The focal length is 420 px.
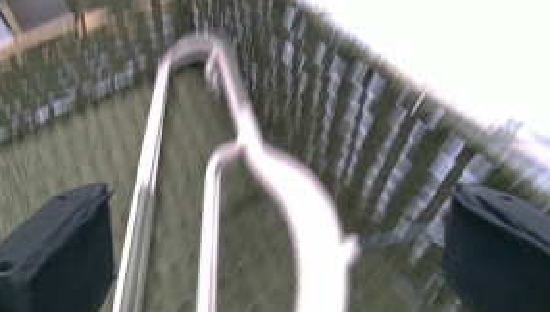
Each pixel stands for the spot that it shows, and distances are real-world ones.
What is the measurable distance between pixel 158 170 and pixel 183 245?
0.199 feet

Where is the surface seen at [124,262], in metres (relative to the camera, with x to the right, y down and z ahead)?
(-0.086, 0.061, 0.227)

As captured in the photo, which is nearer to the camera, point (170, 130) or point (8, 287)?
point (8, 287)

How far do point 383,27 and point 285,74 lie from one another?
0.594 ft

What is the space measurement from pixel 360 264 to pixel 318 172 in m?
0.06

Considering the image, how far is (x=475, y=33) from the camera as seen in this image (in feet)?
1.24

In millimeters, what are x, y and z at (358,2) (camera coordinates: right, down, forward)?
(77, -143, 408)

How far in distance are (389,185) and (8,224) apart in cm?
23.2

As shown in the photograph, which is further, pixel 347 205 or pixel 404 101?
pixel 347 205

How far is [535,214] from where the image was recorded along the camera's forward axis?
0.08 metres

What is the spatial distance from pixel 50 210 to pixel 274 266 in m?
0.17

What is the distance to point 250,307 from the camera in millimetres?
223

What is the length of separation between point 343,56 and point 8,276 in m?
0.16

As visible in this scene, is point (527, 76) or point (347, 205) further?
point (527, 76)

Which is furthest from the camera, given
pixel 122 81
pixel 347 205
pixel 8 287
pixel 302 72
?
pixel 122 81

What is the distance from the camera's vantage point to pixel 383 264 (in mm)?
239

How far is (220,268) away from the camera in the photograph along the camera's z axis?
23.6 centimetres

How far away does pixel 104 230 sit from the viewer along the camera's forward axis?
87 millimetres

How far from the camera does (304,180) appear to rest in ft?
0.64

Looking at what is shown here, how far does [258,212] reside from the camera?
25.9 cm

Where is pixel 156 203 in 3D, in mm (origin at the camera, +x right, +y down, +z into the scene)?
(-77, 30, 263)

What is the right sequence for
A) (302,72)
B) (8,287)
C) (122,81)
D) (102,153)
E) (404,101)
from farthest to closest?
(122,81) → (102,153) → (302,72) → (404,101) → (8,287)

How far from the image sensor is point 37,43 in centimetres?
26.6
